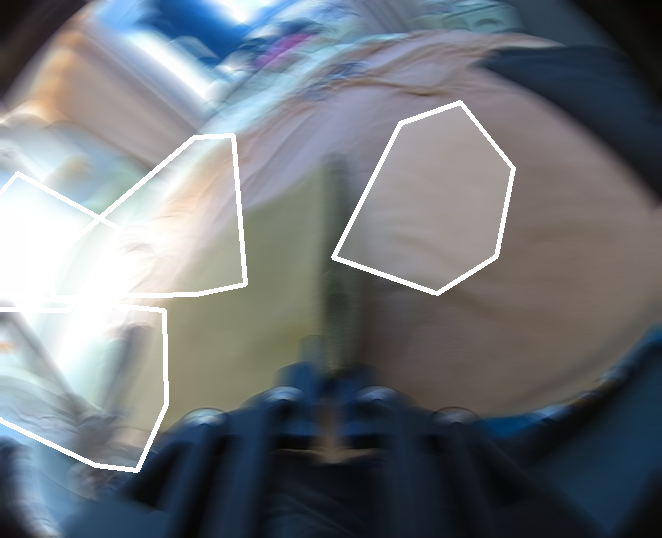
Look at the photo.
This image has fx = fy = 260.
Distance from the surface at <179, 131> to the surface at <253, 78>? Straight-line distance, the surface at <253, 78> to the surface at <179, 131>: 61.4 cm.
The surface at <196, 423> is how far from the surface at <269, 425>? The straight-line distance between the surface at <269, 425> and the surface at <196, 423> is 2.2 cm.
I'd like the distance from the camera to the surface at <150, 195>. The camera's distance to the surface at <150, 195> comes out to 143.7 cm.
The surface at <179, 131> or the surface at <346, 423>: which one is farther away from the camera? Of the surface at <179, 131> and the surface at <346, 423>, the one farther from the camera is the surface at <179, 131>.
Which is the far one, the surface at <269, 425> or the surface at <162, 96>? Ranking the surface at <269, 425> and the surface at <162, 96> by depth, the farther comes out as the surface at <162, 96>.
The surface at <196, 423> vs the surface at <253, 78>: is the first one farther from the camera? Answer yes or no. no
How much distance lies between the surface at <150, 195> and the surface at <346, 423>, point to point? The real-world distance between the surface at <150, 195> and the surface at <346, 423> is approximately 195.9 cm.
